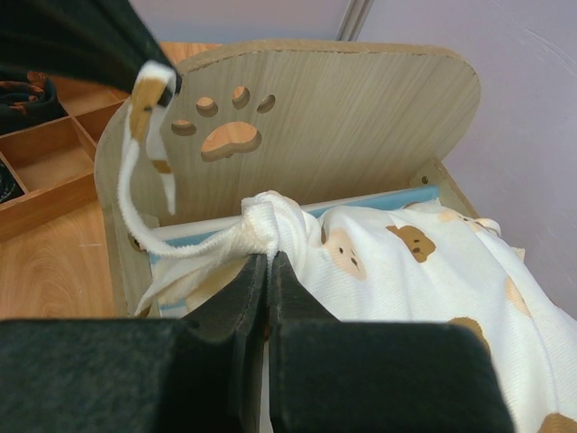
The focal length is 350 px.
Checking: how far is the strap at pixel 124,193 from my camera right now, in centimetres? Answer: 13.1
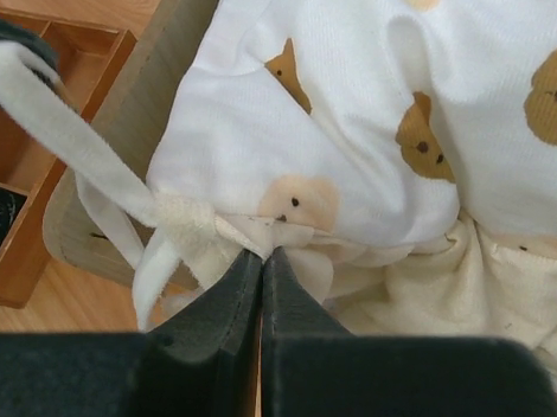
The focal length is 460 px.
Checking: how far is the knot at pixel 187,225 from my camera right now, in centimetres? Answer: 14.1
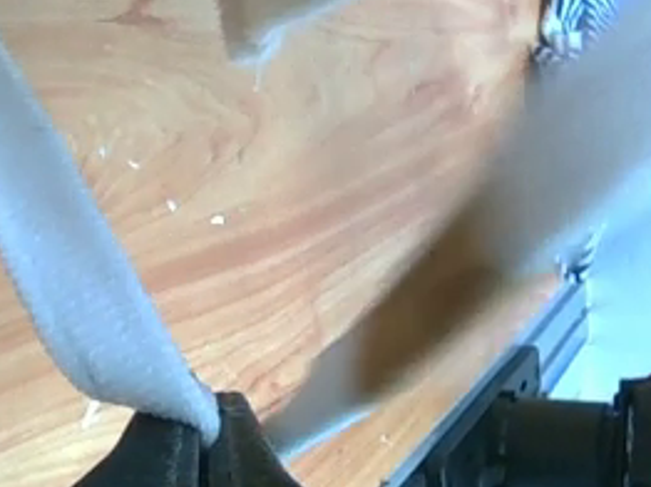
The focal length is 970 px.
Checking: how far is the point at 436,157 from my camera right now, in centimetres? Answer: 50.2
